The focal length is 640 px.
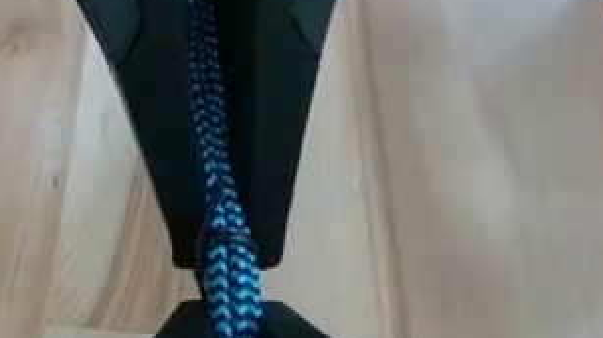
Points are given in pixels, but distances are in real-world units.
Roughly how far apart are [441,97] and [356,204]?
0.058 meters

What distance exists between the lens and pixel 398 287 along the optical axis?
192 millimetres

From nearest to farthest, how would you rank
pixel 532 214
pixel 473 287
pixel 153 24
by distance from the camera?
pixel 153 24 → pixel 473 287 → pixel 532 214

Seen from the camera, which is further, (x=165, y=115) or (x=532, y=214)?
(x=532, y=214)

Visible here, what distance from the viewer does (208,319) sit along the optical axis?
94 millimetres

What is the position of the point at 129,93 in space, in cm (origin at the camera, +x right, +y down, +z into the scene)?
(-2.6, -1.1, 9.6)

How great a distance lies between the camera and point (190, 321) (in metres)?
0.093

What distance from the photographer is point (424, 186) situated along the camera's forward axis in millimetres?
215

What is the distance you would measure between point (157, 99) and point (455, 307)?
5.01 inches

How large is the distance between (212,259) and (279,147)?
0.021 meters

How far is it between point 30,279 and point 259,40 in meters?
0.103

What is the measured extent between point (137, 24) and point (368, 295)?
0.119m

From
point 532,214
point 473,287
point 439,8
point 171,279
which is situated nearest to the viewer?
point 171,279

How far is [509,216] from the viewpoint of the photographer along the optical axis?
21.7cm

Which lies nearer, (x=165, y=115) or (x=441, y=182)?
(x=165, y=115)

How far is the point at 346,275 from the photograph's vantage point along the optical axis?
0.622 feet

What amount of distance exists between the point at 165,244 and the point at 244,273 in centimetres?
8.5

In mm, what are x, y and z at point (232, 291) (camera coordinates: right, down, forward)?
(-11, 19, 96)

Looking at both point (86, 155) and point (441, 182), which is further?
point (441, 182)

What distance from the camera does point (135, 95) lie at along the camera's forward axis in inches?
3.78

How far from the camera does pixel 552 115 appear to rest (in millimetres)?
246

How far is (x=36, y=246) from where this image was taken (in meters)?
0.168

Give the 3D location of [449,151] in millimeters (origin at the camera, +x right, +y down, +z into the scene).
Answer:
(47, -5, 225)
